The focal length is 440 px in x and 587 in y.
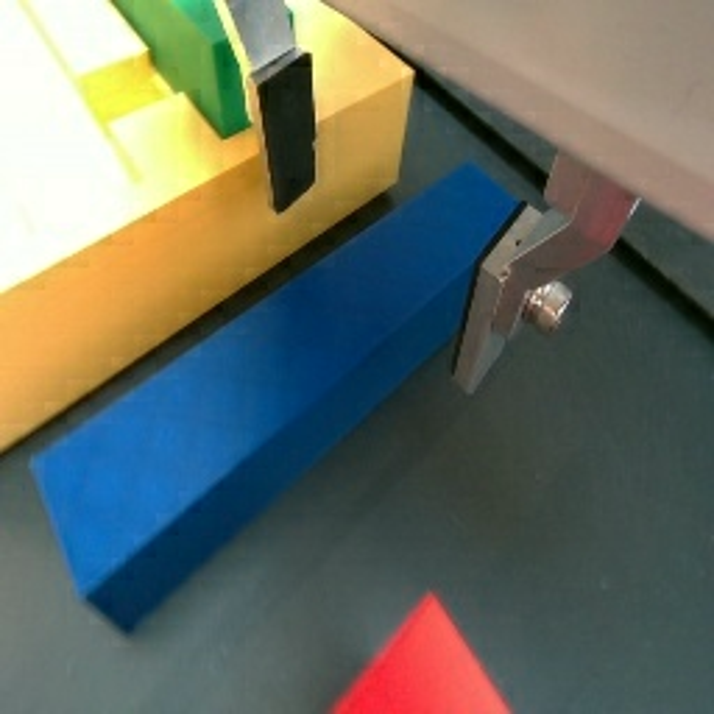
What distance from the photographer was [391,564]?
0.158 m

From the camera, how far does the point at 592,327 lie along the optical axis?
22.0cm

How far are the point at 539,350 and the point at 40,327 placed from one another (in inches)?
8.16

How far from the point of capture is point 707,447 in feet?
0.635

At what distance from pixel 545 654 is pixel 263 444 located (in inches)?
4.36

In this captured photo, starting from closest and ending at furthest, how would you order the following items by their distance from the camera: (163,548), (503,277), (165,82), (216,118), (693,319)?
(503,277), (163,548), (216,118), (165,82), (693,319)

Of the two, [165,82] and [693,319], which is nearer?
[165,82]

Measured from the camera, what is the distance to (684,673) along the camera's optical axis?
0.493 ft

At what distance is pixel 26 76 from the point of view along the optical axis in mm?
187

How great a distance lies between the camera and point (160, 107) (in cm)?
18.1

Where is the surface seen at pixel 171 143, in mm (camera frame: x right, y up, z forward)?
(-70, 63, 171)

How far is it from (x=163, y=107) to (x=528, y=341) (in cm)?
18.4

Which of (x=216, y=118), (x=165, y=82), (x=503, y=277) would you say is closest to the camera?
(x=503, y=277)

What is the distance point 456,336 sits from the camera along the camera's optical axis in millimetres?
210

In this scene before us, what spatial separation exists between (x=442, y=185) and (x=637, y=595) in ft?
0.484

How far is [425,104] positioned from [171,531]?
10.42 inches

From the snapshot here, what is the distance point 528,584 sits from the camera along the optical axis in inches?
6.27

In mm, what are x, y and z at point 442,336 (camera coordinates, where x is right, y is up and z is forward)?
(42, 7, 199)

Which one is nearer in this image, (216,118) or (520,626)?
(520,626)

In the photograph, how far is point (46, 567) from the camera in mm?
147

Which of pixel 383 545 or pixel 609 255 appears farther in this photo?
pixel 609 255

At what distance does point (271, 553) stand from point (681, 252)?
235 millimetres

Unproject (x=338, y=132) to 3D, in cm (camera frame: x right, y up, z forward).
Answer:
(-0.5, 7.6, 19.7)
